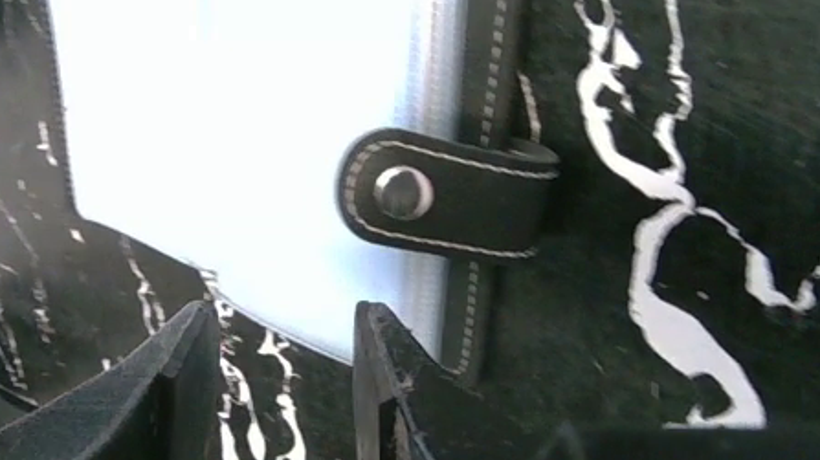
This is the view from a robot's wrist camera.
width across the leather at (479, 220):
0.021 m
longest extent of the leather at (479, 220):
0.040 m
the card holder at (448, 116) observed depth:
0.161 m
